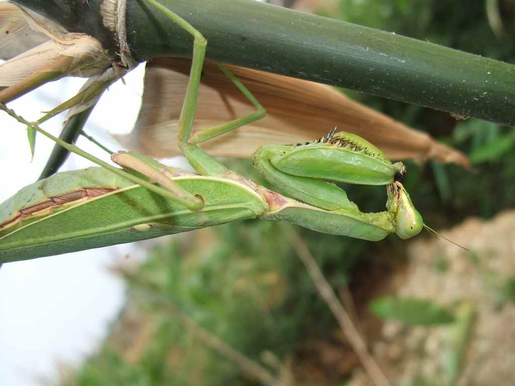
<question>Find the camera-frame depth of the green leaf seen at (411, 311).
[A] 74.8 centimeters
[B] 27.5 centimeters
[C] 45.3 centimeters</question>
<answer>C</answer>
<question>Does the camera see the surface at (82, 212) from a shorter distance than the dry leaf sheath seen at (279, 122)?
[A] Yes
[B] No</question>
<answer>A</answer>
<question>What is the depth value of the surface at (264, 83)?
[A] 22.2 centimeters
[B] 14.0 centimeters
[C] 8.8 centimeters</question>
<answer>A</answer>
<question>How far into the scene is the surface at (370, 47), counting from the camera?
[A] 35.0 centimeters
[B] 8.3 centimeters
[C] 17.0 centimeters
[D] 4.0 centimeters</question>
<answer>C</answer>
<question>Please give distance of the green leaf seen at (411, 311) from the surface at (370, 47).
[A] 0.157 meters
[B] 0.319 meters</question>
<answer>B</answer>
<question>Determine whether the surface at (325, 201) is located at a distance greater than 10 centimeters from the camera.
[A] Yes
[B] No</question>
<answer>A</answer>
